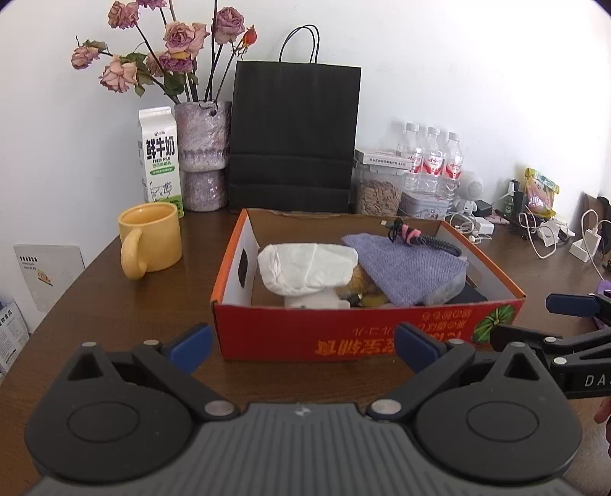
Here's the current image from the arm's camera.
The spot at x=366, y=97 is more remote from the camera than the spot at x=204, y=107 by 0.12 m.
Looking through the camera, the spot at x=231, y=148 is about 0.53 m away.
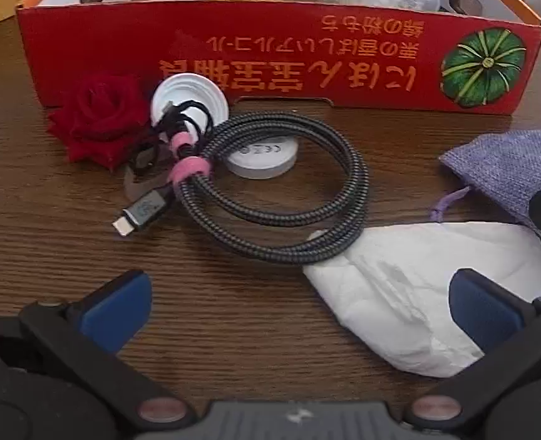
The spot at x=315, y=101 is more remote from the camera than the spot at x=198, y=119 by 0.06 m.
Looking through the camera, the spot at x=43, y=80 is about 0.26 m away.
